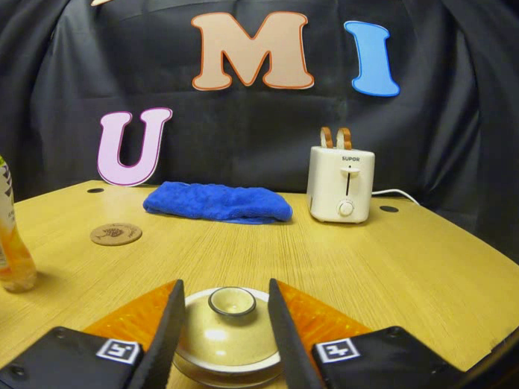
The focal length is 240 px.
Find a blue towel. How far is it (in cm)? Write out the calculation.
Position in the image: (218, 203)
Endpoints: (147, 198), (291, 209)
Span in the image = √((291 - 147)² + (209 - 198)²) = 144 px
Physical span ≈ 32.7 cm
Depth = focal length × physical span / span in the image = 240 × 32.7 / 144 = 54.5 cm
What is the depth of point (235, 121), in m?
0.720
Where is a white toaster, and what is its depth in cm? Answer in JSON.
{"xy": [343, 179], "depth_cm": 45.1}
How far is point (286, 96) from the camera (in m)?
0.668
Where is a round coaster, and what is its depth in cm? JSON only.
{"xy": [115, 234], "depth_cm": 39.5}
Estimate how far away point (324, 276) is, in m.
0.283
